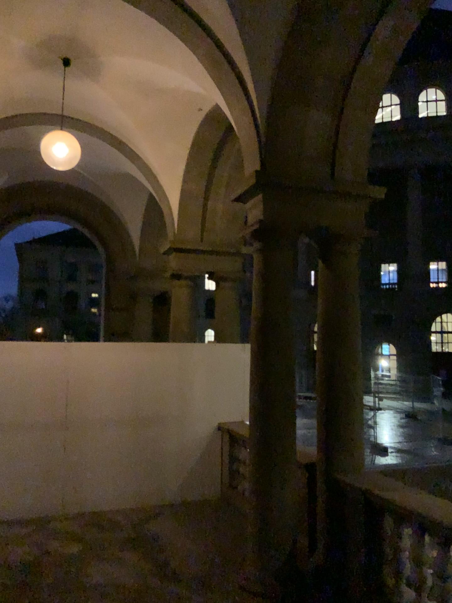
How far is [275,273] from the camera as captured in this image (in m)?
4.34

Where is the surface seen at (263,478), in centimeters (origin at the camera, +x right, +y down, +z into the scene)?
(32, 150, 412)

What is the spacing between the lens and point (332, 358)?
4.55m

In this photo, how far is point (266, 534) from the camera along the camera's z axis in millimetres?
4078

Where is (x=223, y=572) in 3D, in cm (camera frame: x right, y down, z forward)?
(-1, 244, 444)

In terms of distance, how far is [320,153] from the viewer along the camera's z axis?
451 cm

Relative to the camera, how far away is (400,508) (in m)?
3.55

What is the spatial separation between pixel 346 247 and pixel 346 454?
1.81 meters

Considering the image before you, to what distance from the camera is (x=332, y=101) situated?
4406mm

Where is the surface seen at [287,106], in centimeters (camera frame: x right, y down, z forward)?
(53, -160, 427)

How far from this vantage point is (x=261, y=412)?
4.18 meters

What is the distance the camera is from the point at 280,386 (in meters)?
4.20

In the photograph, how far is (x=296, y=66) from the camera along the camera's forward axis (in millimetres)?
4160

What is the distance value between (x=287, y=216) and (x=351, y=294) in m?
0.91
